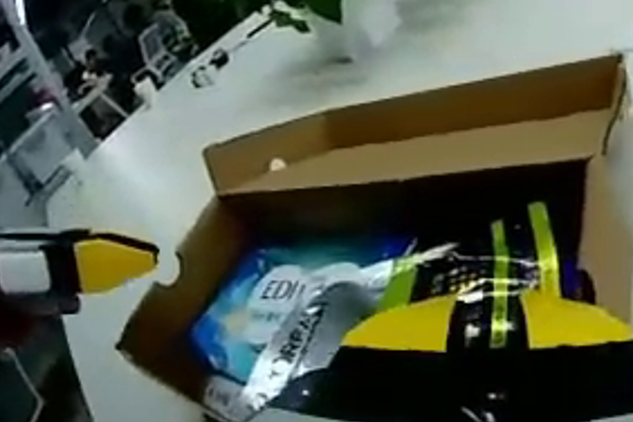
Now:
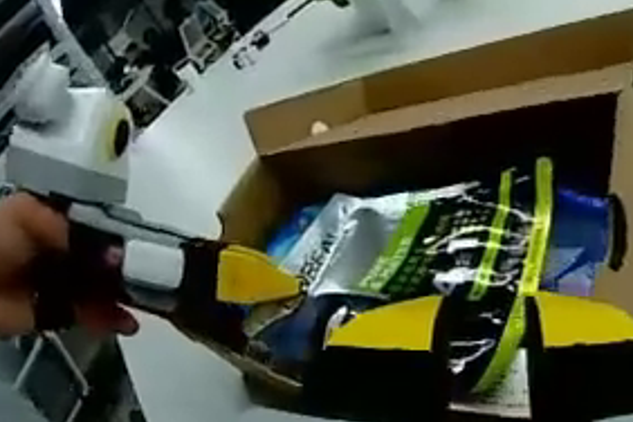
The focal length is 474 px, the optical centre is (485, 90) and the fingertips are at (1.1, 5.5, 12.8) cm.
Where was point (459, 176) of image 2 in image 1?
[427, 221]
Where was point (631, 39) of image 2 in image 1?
[603, 88]
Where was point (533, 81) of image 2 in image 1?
[502, 126]
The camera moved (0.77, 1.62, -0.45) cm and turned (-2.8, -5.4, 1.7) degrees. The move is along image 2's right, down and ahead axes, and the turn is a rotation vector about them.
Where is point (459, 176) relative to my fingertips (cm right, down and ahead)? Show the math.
Match in image 1: (427, 221)
Lens distortion: too large to triangulate
Depth: about 27.1 cm
Right of the camera = (x - centre x) * depth / focal length = (459 - 485) * 27.1 / 474 = -1.5 cm
Down from the camera = (y - centre y) * depth / focal length = (176 - 90) * 27.1 / 474 = 4.9 cm
Offset = (right, down, depth) - fingertips = (-1.5, 4.9, 27.1) - (1.1, 5.5, 12.8) = (-2.6, -0.6, 14.3) cm
If I closed now, would that point be between the fingertips? no
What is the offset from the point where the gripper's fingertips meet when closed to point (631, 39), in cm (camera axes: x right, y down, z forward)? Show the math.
Match in image 1: (603, 88)
Lens distortion: too large to triangulate
Depth: about 33.9 cm
Right of the camera: about 10.9 cm
Down from the camera: about -3.8 cm
Offset = (right, down, depth) - fingertips = (10.9, -3.8, 33.9) - (1.1, 5.5, 12.8) = (9.8, -9.3, 21.1) cm
If I closed now, would that point be between the fingertips? no
